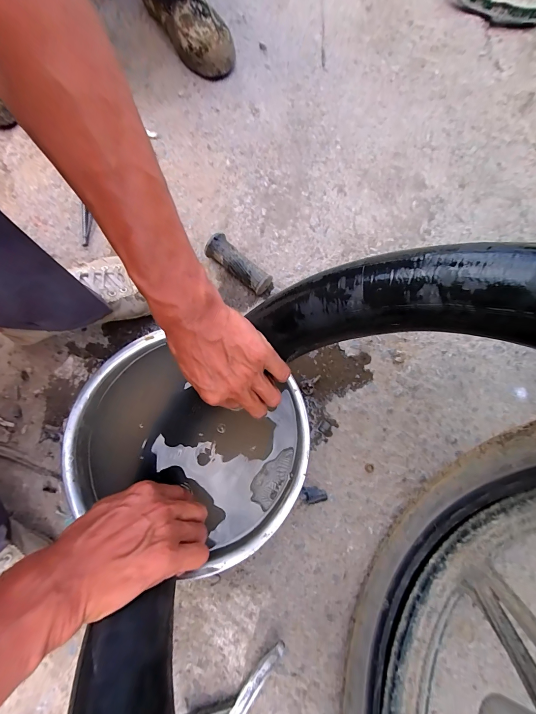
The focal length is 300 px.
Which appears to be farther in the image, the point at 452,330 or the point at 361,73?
the point at 361,73

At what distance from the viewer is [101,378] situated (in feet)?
1.205

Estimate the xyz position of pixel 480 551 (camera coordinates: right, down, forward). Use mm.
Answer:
(238, 219, 340)

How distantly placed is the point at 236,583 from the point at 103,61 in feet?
1.749

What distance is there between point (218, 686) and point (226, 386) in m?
0.385

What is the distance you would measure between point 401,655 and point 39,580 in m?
0.381

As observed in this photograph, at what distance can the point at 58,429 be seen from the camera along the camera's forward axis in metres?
0.450

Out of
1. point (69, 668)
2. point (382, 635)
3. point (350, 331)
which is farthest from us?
point (69, 668)

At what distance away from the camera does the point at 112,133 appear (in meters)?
0.200

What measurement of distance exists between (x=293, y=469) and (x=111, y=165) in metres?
0.336

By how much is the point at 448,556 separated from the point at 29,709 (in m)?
0.542

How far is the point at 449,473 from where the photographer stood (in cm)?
35.7

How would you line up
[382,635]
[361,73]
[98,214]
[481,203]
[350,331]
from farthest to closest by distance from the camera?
[361,73]
[481,203]
[382,635]
[350,331]
[98,214]

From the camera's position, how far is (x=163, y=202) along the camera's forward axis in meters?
0.236

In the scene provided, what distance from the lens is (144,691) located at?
20.1cm

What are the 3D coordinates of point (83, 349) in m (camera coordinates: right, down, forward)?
(-0.286, -0.012, 0.469)

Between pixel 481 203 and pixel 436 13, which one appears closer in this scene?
pixel 481 203

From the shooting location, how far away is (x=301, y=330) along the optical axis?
28.9cm

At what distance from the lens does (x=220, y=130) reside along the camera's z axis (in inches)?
22.02

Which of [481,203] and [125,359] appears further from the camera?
[481,203]

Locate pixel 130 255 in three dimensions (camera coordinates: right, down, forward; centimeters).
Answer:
(-10.9, -8.1, 24.0)

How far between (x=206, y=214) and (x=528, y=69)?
0.747m

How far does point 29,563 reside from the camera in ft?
0.735
